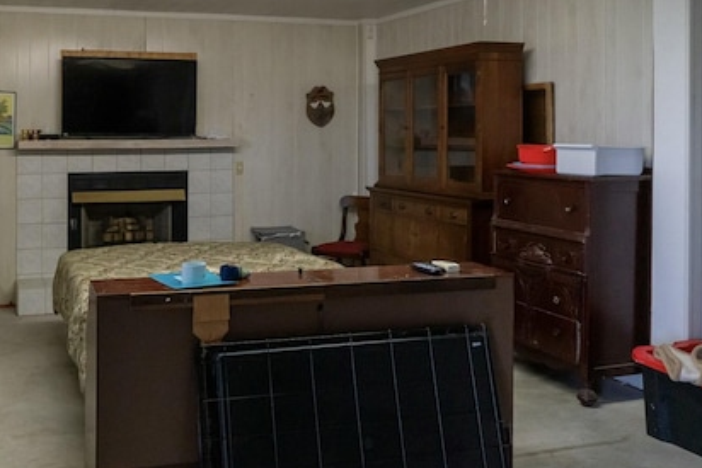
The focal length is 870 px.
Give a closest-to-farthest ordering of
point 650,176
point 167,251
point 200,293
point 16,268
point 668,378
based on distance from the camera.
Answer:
point 200,293, point 668,378, point 650,176, point 167,251, point 16,268

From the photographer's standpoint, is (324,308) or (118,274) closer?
(324,308)

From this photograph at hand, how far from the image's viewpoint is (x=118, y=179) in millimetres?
6904

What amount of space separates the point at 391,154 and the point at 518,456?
3.35 metres

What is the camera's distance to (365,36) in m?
7.50

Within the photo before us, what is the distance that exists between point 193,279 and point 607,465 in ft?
6.27

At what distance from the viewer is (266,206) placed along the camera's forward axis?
24.4 feet

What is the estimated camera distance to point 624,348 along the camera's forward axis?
4.52 m

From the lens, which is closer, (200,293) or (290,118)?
(200,293)

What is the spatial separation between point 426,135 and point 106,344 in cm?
374

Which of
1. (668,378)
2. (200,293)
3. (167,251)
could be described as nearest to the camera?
(200,293)

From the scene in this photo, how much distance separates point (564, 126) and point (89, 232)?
12.5 feet

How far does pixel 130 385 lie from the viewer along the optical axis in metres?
2.68

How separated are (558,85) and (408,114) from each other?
129 cm

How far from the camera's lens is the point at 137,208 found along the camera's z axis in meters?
7.10

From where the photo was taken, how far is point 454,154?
567 centimetres

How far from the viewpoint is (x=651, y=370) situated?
3878 mm

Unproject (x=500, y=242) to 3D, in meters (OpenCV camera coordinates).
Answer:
(0.84, 0.05, 4.94)

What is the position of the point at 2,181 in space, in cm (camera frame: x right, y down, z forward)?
(-269, -41, 671)

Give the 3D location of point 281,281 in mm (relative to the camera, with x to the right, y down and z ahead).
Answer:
(-227, 157, 2858)

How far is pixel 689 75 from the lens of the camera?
13.9ft

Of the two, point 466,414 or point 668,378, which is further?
point 668,378

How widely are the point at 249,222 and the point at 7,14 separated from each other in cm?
248
